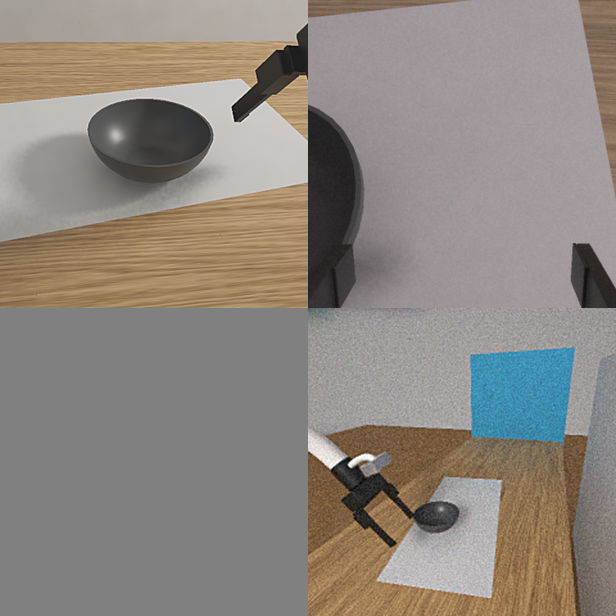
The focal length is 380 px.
distance camera to the spot at pixel (335, 14): 12.8 inches.
closer: the spot at pixel (327, 85) or the spot at pixel (563, 279): The spot at pixel (563, 279).
the spot at pixel (313, 253) camera range: 9.5 inches.
nearer item, the spot at pixel (570, 157) vs the spot at pixel (526, 24): The spot at pixel (570, 157).
the spot at pixel (398, 302) depth (from camera): 8.9 inches.
d(the spot at pixel (398, 302), the spot at pixel (563, 279)): 3.8 inches.
